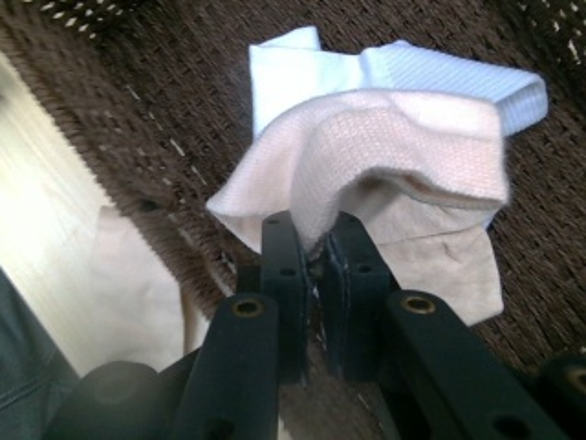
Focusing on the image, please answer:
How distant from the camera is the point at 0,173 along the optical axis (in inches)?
11.90

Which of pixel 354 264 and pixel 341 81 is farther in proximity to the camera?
pixel 341 81

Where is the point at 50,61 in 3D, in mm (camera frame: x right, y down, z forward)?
(-126, -82, 199)

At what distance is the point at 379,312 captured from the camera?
0.245ft

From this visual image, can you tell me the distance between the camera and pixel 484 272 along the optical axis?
24.6cm

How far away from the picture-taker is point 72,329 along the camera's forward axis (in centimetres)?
30.3

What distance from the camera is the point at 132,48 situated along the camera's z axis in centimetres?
28.4

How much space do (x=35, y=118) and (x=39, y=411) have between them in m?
0.313

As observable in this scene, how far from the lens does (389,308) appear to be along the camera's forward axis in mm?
70

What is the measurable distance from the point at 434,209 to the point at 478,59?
11.0 centimetres

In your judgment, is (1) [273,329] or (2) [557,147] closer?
(1) [273,329]

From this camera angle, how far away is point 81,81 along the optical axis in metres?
0.217

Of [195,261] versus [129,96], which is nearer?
[195,261]

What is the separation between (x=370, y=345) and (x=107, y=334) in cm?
28.3

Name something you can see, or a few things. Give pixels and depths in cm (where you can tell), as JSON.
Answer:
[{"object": "white sock", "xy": [315, 70], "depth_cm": 26.6}, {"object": "peach sock", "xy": [396, 138]}]

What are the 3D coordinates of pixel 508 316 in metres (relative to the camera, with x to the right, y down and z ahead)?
(0.146, 0.065, 0.277)

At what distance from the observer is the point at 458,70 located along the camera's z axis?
0.246m

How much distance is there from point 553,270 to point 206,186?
24.4cm
